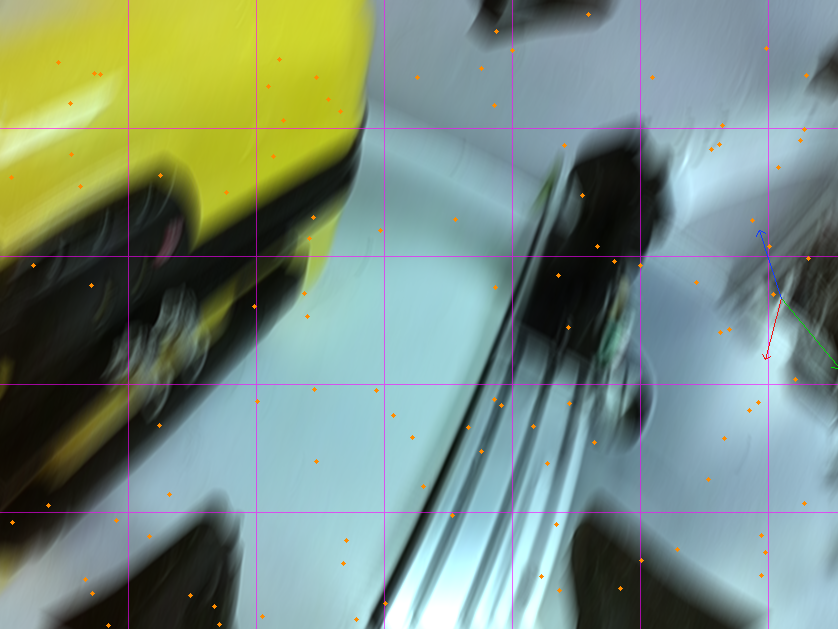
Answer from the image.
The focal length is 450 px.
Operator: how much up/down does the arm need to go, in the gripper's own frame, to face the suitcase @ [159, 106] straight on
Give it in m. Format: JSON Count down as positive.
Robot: {"down_m": -0.095}
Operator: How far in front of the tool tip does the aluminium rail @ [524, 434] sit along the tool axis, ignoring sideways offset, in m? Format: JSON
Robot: {"result_m": 0.174}
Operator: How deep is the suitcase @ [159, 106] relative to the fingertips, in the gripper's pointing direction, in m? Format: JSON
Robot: {"result_m": 0.069}
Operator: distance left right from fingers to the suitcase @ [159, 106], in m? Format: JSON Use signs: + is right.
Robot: {"right_m": -0.076}
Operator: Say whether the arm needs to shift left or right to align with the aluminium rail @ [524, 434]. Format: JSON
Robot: {"result": "right"}
